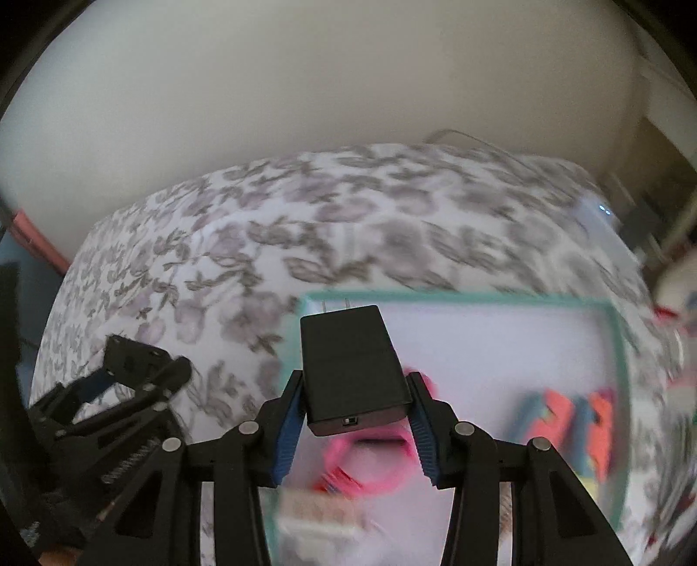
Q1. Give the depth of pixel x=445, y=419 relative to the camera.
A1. 7.9 cm

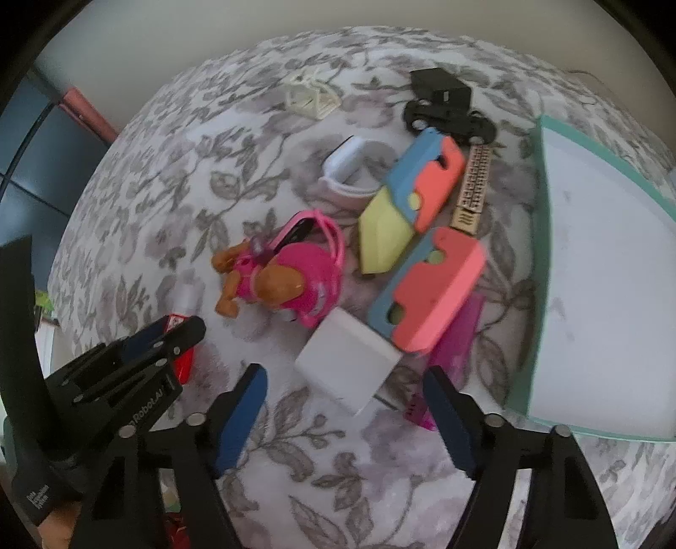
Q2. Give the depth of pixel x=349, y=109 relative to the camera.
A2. 20.5 cm

